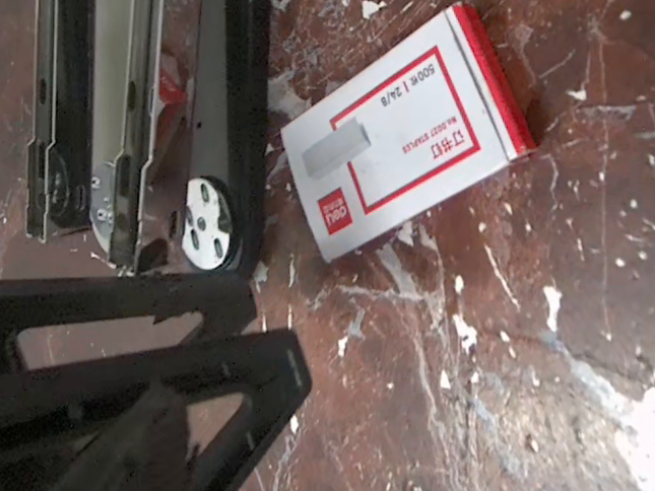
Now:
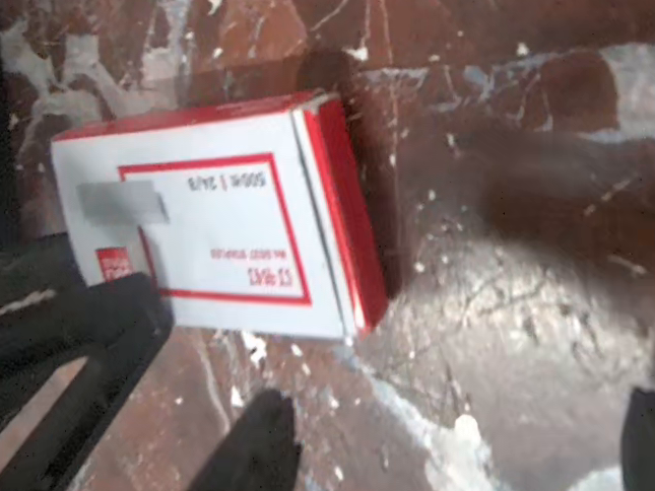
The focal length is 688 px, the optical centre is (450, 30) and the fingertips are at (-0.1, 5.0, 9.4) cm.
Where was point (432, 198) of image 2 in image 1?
[633, 206]
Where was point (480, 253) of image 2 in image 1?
out of view
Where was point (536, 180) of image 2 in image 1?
out of view
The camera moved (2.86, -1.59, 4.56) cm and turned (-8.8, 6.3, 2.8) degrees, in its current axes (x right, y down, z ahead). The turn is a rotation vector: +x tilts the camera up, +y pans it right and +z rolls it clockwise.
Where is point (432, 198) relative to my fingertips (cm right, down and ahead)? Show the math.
Match in image 1: (633, 206)
Lens distortion: small
Without the rotation = (633, 206) rotated by (8.8, -6.3, -2.8) degrees = (556, 87)
Shift in x = 556 - 432 = 124 px
Pixels from centre = 556 - 450 = 106 px
Depth = (focal length · move right - pixels from centre · move ahead) / shift = (688 · 2.86 - 106 · 4.56) / 124 = (1967.68 - 483.36) / 124 = 1484.32 / 124 = 12.0 cm
Right of the camera = (x - centre x) · depth / focal length = (432 - 450) · 12.0 / 688 = -0.3 cm
Down from the camera = (y - centre y) · depth / focal length = (198 - 30) · 12.0 / 688 = 2.9 cm
Offset = (right, down, depth) - fingertips = (-0.3, 2.9, 12.0) - (-0.1, 5.0, 9.4) = (-0.2, -2.1, 2.6) cm
Between the fingers? no
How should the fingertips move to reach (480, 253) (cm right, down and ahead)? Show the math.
Match in image 1: out of view, so can't triangulate
Depth ≈ 11.5 cm
Right of the camera ≈ 0.5 cm
Down from the camera ≈ 3.5 cm
Offset = (right, down, depth) - fingertips = (0.5, 3.5, 11.5) - (-0.1, 5.0, 9.4) = (0.6, -1.5, 2.1) cm
Between the fingers? no
